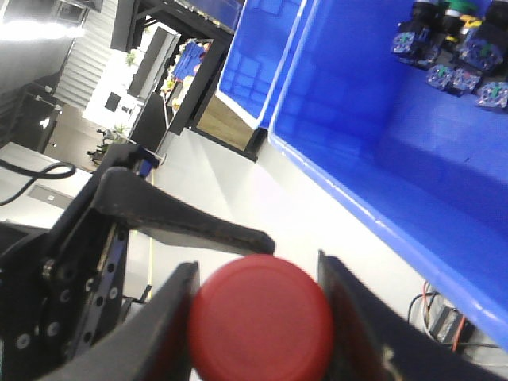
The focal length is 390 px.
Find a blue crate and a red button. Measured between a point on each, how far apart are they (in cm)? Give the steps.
Blue crate: pixel (406, 152), depth ~ 49.7 cm
Red button: pixel (262, 325), depth ~ 9.7 cm
Difference in the image plane ~ 20.7 cm
Depth difference = 49.7 - 9.7 = 40.0 cm
Distance = sqrt(difference in the image plane**2 + depth difference**2) = sqrt(20.7**2 + 40.0**2) = 45.0 cm
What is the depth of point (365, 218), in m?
0.280
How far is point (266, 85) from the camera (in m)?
0.967
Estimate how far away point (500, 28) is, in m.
0.358
